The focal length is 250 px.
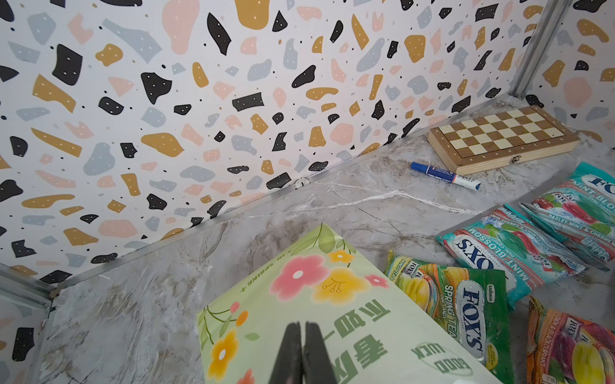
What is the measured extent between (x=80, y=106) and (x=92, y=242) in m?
0.27

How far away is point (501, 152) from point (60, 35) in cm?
71.3

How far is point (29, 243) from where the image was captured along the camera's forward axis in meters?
0.45

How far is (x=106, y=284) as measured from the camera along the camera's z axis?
19.28 inches

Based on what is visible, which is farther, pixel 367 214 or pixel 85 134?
pixel 367 214

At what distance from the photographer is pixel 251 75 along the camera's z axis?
1.370 ft

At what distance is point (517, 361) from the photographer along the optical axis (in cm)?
32.6

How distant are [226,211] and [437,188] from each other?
17.97 inches

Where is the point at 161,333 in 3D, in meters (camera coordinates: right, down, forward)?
(-0.241, 0.219, 0.416)

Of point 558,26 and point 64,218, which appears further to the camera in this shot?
point 558,26

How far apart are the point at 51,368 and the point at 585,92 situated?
114.5 cm

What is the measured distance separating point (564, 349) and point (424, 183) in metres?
0.30

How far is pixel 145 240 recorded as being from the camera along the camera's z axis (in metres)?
0.54

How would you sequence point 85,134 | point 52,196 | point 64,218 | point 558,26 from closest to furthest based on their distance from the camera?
point 85,134
point 52,196
point 64,218
point 558,26

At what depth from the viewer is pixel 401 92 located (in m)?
0.56

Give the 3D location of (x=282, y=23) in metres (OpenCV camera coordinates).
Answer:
(-0.038, -0.240, 0.387)

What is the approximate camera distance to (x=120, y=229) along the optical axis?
503 millimetres

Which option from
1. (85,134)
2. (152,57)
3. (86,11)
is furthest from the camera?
(85,134)

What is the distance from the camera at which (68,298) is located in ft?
1.59

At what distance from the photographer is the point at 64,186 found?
0.41 metres

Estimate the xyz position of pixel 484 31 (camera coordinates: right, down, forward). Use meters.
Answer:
(0.372, -0.315, 0.535)

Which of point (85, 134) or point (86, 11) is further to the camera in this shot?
point (85, 134)

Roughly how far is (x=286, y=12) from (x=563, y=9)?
1.964 feet
